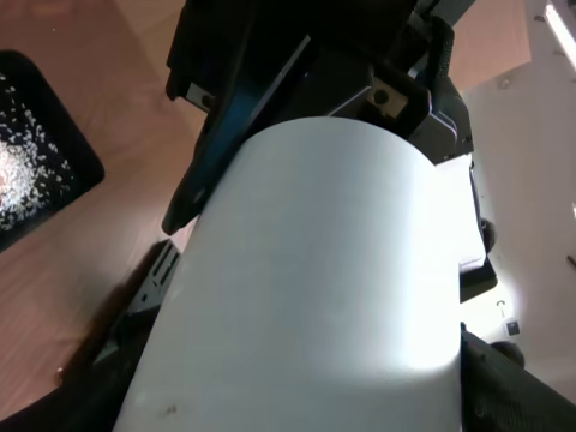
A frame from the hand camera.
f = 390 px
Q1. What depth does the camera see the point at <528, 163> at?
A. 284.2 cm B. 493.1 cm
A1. A. 284.2 cm

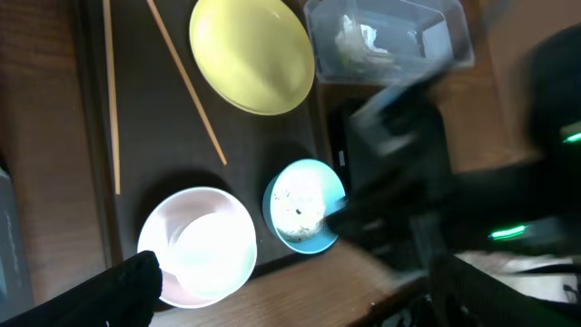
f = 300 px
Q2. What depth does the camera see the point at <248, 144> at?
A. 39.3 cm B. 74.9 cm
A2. A. 39.3 cm

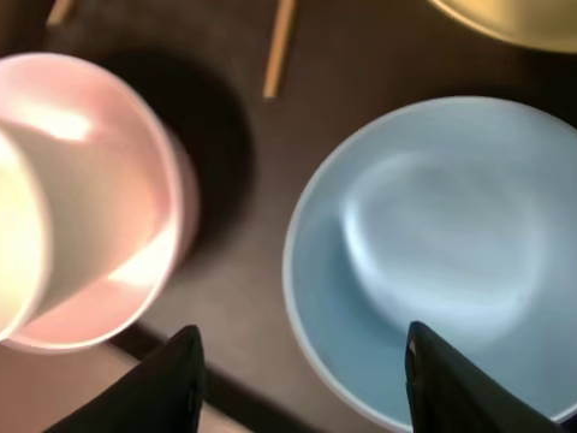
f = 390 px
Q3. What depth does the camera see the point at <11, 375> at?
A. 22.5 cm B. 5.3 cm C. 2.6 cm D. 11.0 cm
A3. A. 22.5 cm

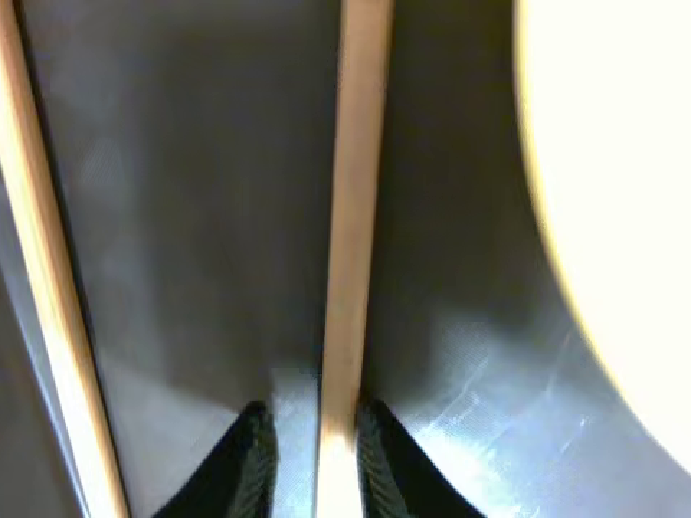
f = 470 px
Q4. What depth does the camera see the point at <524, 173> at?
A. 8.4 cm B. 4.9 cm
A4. A. 8.4 cm

